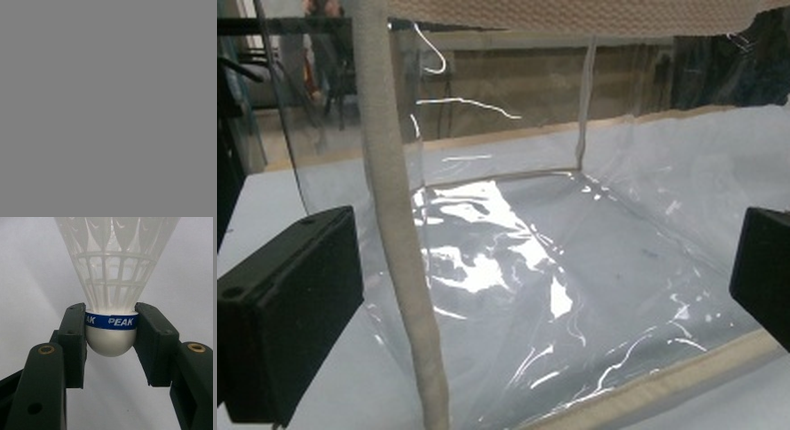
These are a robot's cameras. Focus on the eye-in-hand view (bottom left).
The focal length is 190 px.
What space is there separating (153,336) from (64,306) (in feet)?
0.361

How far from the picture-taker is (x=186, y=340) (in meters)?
0.165

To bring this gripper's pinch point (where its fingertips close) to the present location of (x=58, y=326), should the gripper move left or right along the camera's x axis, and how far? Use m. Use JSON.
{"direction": "left", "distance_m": 0.045}

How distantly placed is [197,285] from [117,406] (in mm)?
126

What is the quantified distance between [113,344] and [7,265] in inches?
5.93

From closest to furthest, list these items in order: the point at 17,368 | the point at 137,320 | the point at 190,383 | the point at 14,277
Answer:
the point at 190,383 → the point at 137,320 → the point at 17,368 → the point at 14,277

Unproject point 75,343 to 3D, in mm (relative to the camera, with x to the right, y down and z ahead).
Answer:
(-12, 8, 76)

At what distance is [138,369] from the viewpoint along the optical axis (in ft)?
0.523

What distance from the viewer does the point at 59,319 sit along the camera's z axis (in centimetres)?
16.9

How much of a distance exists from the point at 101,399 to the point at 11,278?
0.453 feet

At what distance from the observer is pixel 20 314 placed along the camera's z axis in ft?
0.560

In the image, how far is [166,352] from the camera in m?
0.079

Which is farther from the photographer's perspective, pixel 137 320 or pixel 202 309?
pixel 202 309

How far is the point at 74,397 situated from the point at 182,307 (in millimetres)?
120

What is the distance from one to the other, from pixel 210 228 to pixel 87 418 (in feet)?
0.678

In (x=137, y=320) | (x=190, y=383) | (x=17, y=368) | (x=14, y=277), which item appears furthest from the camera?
(x=14, y=277)

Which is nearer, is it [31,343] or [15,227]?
[31,343]

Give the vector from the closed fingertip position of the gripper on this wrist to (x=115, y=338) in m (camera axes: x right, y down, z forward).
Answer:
(0.002, -0.002, -0.021)

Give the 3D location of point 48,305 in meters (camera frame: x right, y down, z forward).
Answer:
(-0.053, -0.017, 0.173)

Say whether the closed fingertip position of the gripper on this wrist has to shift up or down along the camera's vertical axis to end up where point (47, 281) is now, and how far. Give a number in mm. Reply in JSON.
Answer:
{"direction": "up", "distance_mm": 48}

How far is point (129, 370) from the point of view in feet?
0.523

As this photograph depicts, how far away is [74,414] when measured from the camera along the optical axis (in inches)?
5.93

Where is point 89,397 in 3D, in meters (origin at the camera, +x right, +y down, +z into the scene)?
(-0.014, 0.060, 0.154)

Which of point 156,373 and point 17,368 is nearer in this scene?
point 156,373

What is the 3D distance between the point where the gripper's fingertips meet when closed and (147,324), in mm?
31

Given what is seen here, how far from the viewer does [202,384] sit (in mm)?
58

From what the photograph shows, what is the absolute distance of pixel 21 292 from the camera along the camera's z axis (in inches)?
6.92
